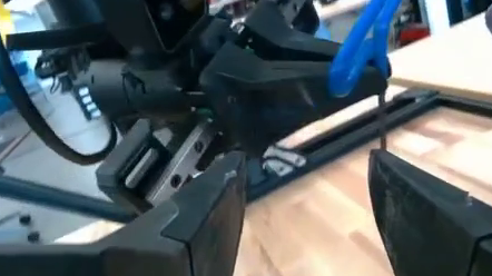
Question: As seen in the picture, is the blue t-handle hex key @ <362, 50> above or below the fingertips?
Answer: Above.

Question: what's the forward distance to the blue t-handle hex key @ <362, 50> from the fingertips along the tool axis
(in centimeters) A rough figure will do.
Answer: Around 6 cm.

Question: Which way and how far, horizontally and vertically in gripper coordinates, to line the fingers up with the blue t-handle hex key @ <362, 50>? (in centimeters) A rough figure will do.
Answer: Right: 3 cm, then up: 2 cm.

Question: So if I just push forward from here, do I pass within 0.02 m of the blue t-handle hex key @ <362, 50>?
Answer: Nope.

